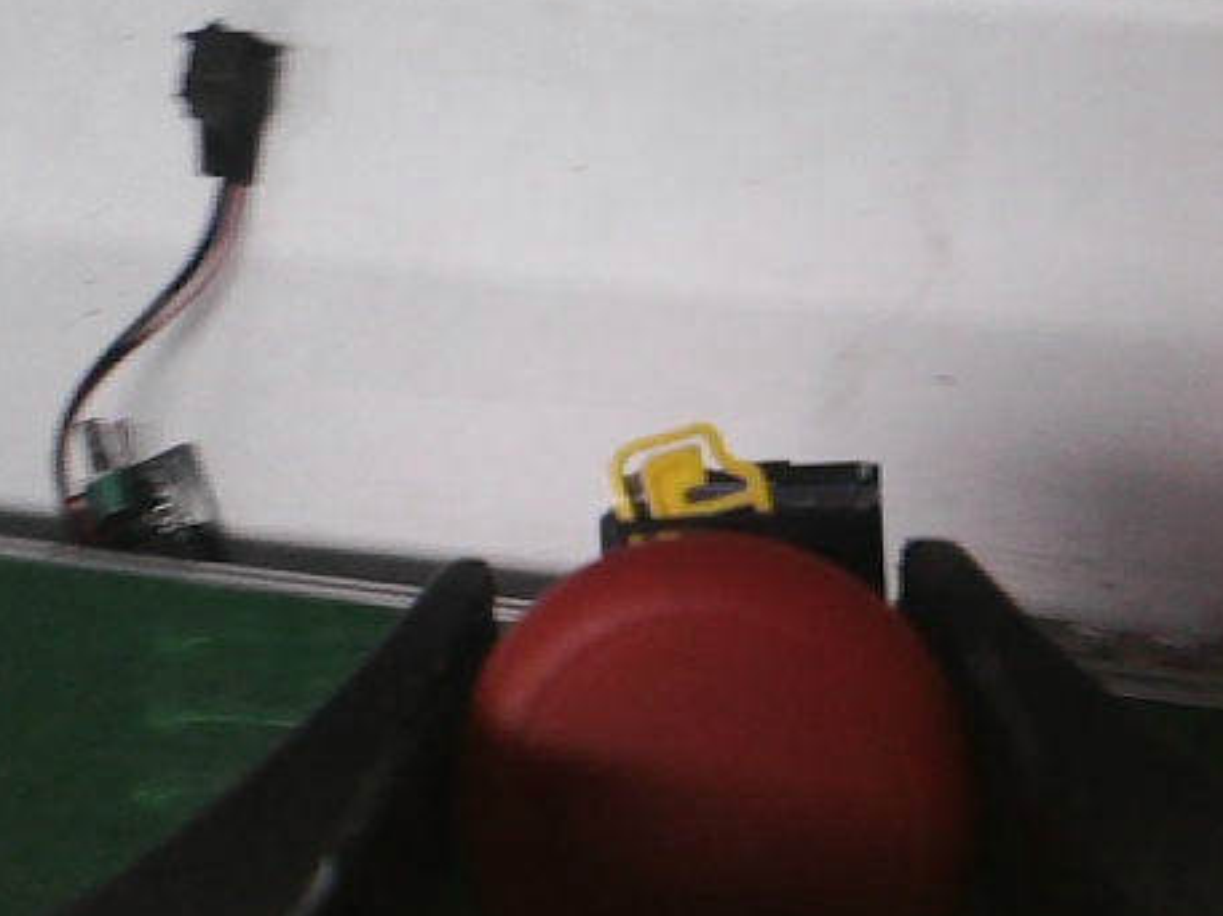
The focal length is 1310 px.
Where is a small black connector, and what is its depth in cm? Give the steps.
Pixel: (228, 73)
Endpoints: (211, 173), (235, 31)
Span in the image = √((235 - 211)² + (173 - 31)²) = 144 px
Actual span ≈ 3.8 cm
Depth = focal length × actual span / span in the image = 1310 × 3.8 / 144 = 34.6 cm
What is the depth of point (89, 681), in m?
0.270
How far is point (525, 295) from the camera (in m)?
0.338
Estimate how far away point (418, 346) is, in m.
0.341
